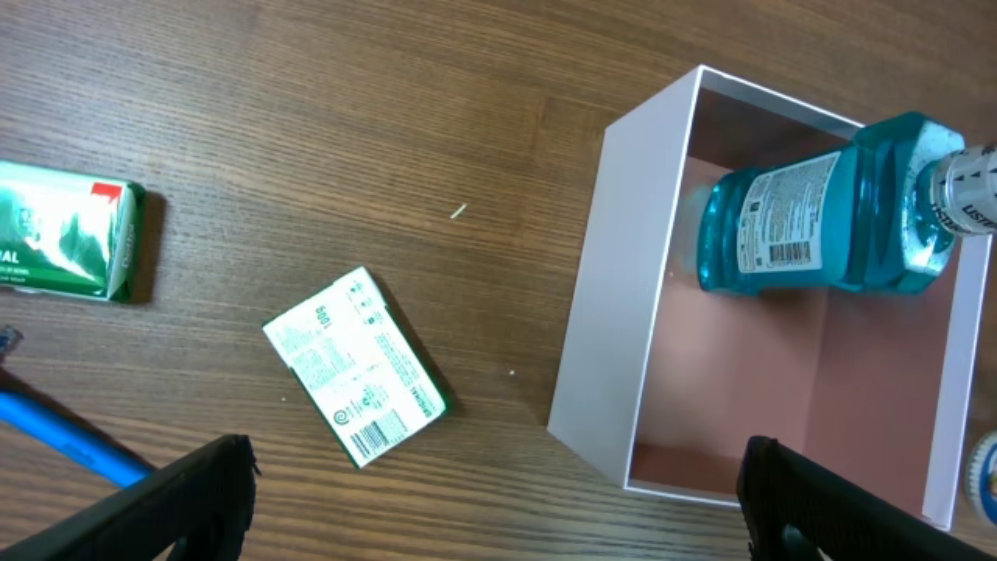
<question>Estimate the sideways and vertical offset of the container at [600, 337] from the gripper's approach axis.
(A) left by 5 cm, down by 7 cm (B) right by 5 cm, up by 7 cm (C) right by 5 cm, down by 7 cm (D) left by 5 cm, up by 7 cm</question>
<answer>(C)</answer>
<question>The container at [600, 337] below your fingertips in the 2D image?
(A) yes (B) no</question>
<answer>(B)</answer>
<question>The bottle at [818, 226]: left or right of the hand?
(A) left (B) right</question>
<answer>(B)</answer>
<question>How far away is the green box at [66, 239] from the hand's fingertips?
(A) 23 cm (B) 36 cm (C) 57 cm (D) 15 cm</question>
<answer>(A)</answer>
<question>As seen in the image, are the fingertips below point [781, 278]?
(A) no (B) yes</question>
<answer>(B)</answer>
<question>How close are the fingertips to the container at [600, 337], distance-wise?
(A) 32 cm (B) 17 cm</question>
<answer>(B)</answer>
